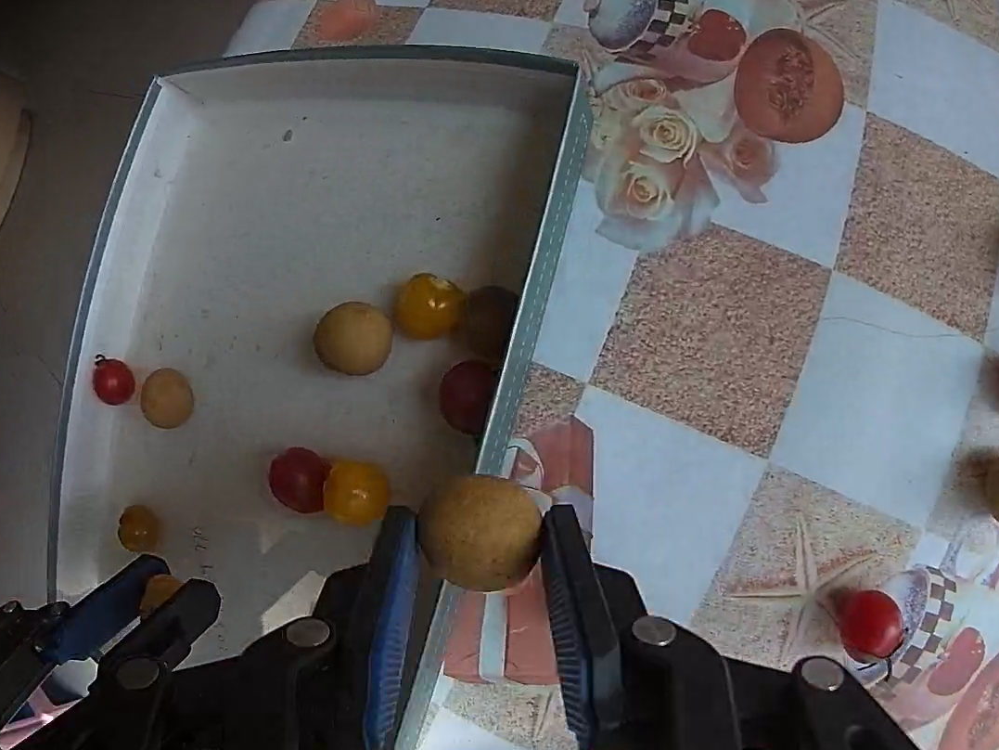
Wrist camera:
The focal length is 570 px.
**Question:** If the two objects were slid sideways until they lined up along the camera's line of sight, which would be blocked from view, the brown fruit @ (478, 524) or the yellow tomato @ (431, 303)?
**Answer:** The yellow tomato

**Question:** With depth measured from the camera, does `depth(the brown fruit @ (478, 524)) < depth(the yellow tomato @ (431, 303))` hold?
**Answer:** Yes

**Question:** A caption banner slides in from one edge of the photo. From which edge, top or bottom, must it come to cover the brown fruit @ (478, 524) before the yellow tomato @ (431, 303)?
**Answer:** Bottom

